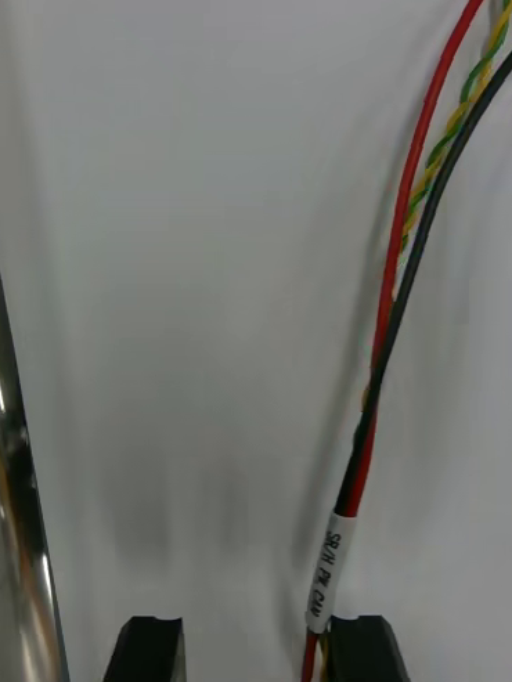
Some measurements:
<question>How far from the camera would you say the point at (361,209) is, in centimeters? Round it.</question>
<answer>10 cm</answer>
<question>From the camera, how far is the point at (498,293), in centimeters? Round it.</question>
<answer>10 cm</answer>
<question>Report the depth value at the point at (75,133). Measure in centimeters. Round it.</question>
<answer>10 cm</answer>
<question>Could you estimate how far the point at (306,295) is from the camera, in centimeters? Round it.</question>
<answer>10 cm</answer>
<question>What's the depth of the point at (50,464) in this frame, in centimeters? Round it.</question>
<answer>11 cm</answer>
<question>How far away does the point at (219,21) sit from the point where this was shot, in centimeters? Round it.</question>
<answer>10 cm</answer>
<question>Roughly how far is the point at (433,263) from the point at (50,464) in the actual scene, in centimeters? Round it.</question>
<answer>9 cm</answer>
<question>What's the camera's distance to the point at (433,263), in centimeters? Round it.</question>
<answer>10 cm</answer>
